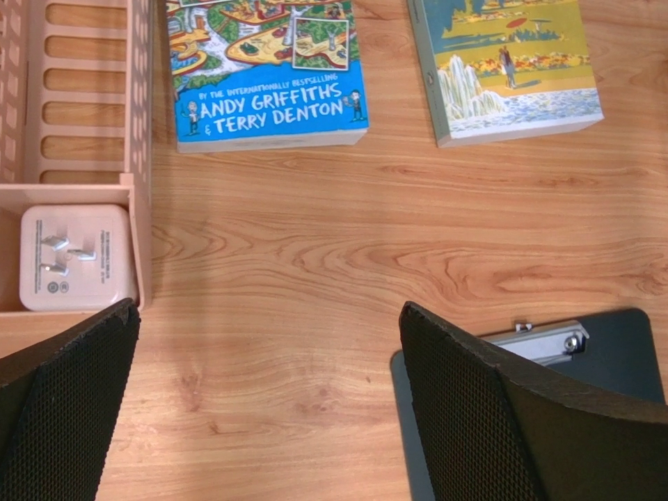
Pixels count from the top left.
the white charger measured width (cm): 5.7
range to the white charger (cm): 23.7
